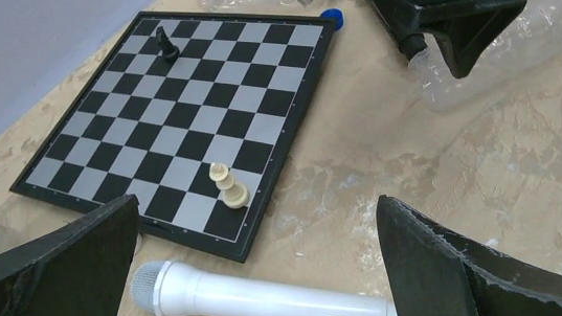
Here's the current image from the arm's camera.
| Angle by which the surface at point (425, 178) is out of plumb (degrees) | 90 |
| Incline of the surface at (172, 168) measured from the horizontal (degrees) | 0 |
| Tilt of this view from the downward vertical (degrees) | 35 |
